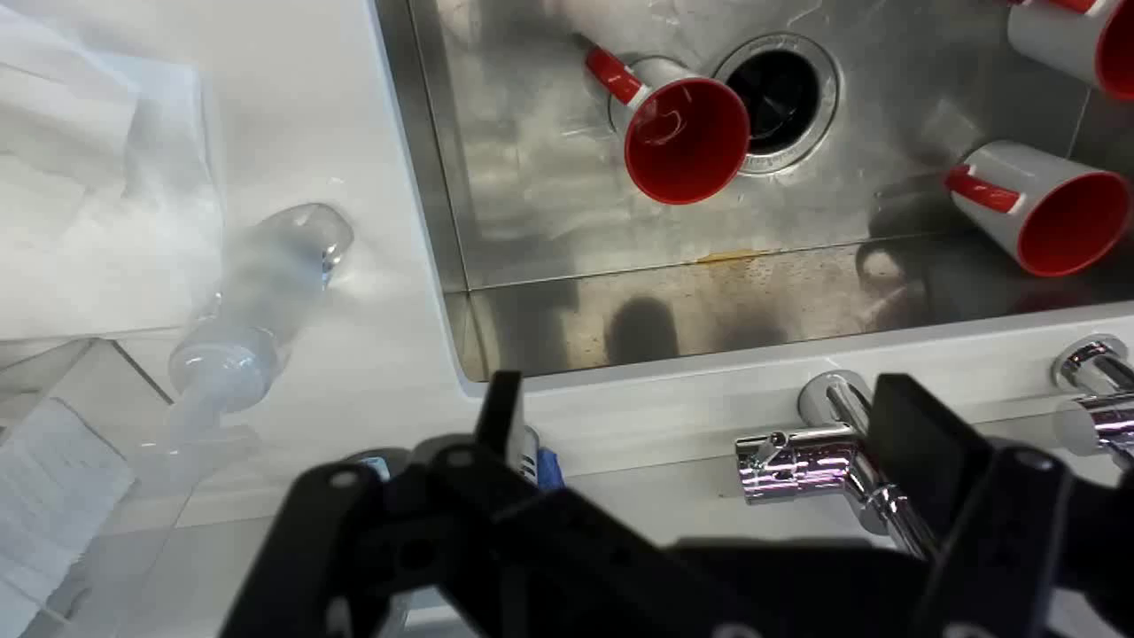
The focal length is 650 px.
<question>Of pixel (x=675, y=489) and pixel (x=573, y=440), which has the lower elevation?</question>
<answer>Pixel (x=573, y=440)</answer>
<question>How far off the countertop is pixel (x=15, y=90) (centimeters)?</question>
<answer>4.4 centimetres</answer>
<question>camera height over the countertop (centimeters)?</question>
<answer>37.2 centimetres</answer>
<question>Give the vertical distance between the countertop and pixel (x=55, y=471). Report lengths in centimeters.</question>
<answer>4.6 centimetres</answer>
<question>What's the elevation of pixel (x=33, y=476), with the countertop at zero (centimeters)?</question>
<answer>5.8 centimetres</answer>
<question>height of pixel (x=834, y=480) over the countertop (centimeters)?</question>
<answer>8.2 centimetres</answer>
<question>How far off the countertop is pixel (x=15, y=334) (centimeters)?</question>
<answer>1.5 centimetres</answer>
